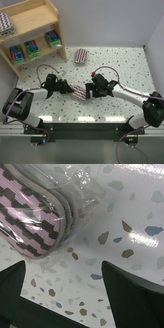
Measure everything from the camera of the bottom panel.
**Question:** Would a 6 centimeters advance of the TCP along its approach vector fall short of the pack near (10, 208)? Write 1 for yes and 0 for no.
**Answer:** 0

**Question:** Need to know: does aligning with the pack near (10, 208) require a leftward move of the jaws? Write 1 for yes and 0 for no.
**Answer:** 1

